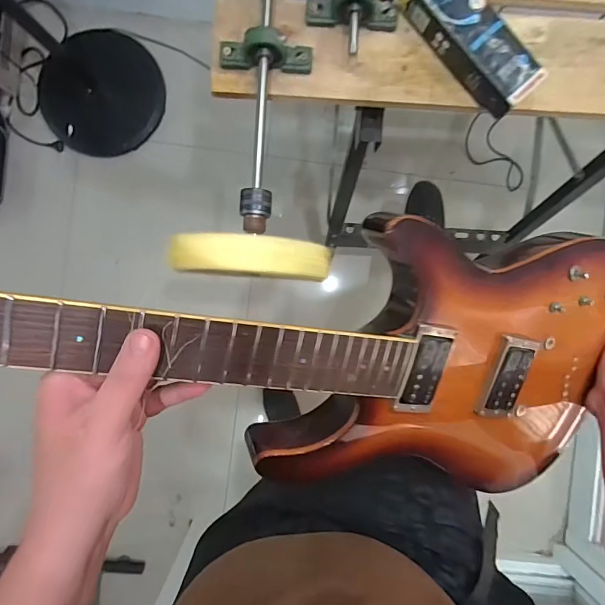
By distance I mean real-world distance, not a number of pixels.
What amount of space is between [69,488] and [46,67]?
4.733 ft

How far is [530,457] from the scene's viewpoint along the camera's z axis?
54.3 centimetres

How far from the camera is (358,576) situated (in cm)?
33.9

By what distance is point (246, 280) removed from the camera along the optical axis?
131.5cm

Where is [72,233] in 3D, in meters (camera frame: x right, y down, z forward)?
(-0.759, -0.228, 1.353)

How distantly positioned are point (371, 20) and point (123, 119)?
103.1 cm

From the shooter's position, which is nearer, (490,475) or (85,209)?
(490,475)

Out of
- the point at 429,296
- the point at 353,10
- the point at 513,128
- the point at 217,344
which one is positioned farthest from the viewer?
the point at 513,128

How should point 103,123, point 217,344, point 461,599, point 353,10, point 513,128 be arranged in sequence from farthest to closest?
1. point 103,123
2. point 513,128
3. point 353,10
4. point 461,599
5. point 217,344

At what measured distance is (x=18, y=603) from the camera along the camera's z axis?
245 mm

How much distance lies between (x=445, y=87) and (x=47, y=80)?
4.138 feet

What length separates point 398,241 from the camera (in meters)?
0.363

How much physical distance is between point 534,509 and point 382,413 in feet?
4.476

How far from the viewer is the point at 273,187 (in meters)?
1.334

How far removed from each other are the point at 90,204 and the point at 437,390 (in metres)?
1.331

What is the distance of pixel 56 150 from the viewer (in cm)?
132.1

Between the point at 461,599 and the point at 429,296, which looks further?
the point at 461,599

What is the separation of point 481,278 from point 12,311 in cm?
37.5

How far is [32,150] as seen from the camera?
1325 millimetres

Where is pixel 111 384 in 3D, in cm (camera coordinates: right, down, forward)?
(-12.5, 5.4, 26.7)

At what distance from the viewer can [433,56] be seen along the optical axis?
0.558 meters

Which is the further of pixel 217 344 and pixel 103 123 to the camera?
pixel 103 123

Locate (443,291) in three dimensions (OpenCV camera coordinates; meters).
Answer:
(0.126, -0.010, 0.368)
